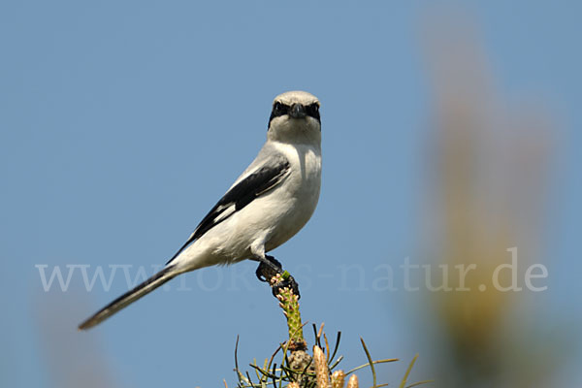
Q: Find the true width of the bird.
A: The true width of the bird is 8.2 centimetres.
Q: Estimate how far from the lens the bird is.
A: Looking through the camera, the bird is about 70.5 centimetres away.
